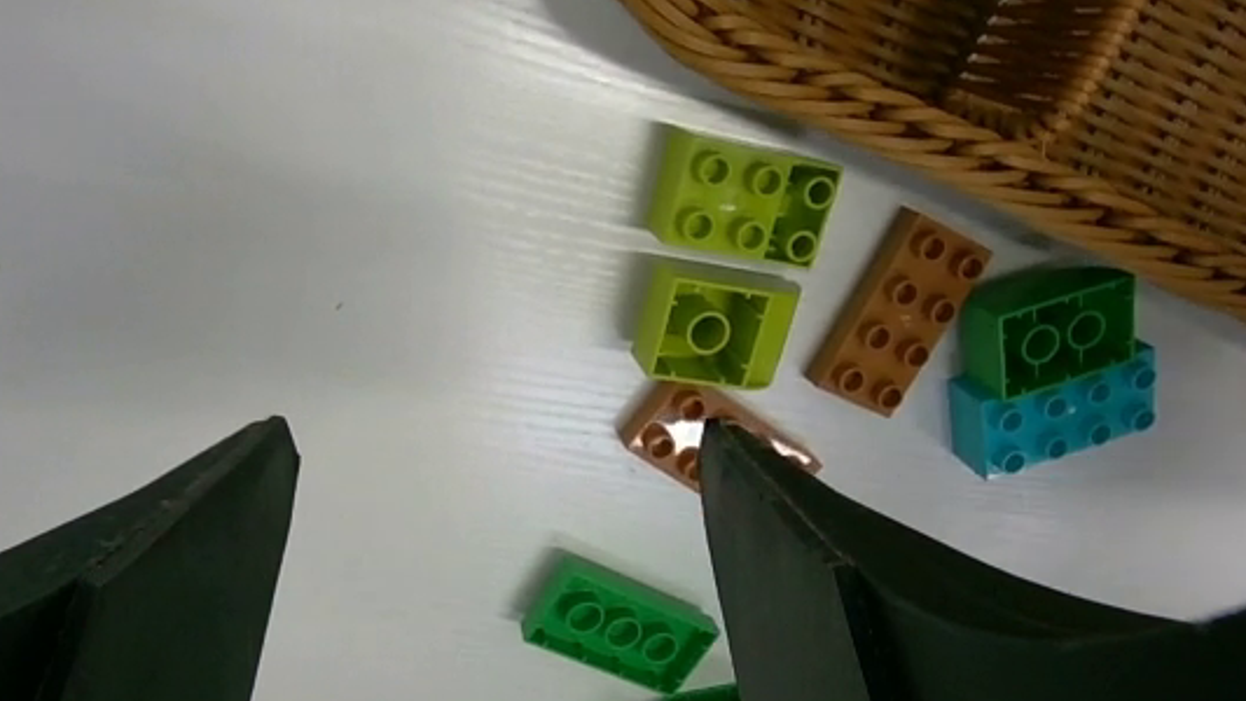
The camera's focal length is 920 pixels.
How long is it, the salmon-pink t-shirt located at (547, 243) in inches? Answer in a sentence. I don't see a salmon-pink t-shirt.
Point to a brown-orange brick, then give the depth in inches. (901, 307), 11.3 inches
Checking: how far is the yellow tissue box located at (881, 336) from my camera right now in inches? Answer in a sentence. I can't tell, because I don't see any yellow tissue box.
